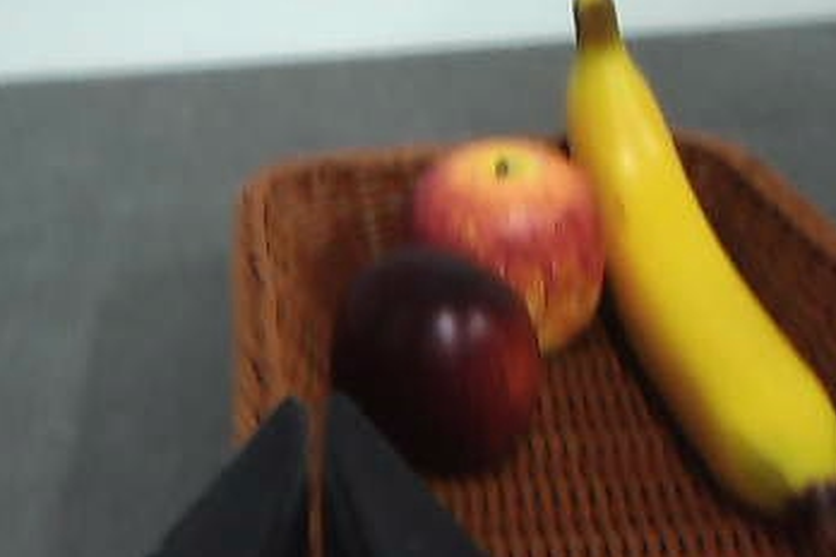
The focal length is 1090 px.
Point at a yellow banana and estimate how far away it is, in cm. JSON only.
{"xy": [690, 270], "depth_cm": 35.1}
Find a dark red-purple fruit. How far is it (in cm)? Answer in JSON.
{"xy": [440, 356], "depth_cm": 30.7}
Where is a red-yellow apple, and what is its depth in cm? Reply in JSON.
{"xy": [512, 229], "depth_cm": 35.2}
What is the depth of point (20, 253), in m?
0.497
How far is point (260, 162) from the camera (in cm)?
57.8
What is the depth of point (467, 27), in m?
0.727
